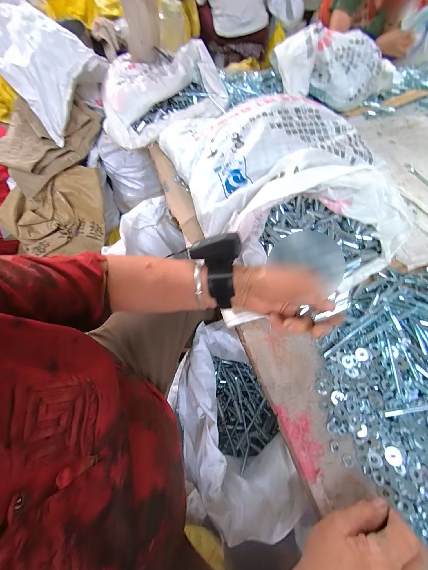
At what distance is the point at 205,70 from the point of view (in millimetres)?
692

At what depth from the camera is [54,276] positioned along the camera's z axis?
0.805 ft

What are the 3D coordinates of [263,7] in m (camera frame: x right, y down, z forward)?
(0.376, -2.116, 1.749)

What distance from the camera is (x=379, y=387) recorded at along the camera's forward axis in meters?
0.346

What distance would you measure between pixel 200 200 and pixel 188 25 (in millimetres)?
1304

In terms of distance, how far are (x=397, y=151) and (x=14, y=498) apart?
3.675ft

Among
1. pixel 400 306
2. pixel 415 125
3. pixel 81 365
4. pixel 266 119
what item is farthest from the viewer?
pixel 415 125

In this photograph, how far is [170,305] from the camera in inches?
12.62

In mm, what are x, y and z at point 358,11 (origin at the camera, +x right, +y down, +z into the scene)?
(772, -1458, 1226)

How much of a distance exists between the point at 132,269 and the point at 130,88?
624 mm

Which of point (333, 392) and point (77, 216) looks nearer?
point (333, 392)

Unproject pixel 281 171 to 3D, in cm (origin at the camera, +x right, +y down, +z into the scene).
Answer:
(12.4, -21.0, 42.5)

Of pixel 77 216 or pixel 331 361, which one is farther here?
pixel 77 216

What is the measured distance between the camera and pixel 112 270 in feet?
1.032

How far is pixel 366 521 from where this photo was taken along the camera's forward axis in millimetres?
250

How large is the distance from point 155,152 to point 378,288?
0.643 m

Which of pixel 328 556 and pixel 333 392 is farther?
pixel 333 392

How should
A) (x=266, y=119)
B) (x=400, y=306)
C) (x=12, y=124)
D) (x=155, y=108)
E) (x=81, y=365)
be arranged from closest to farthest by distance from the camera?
(x=81, y=365)
(x=400, y=306)
(x=266, y=119)
(x=155, y=108)
(x=12, y=124)

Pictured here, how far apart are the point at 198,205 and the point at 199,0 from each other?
7.704 feet

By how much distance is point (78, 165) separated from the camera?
789mm

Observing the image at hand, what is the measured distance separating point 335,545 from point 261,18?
2782mm

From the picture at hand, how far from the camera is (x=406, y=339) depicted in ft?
1.227

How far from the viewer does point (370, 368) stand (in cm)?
36.2
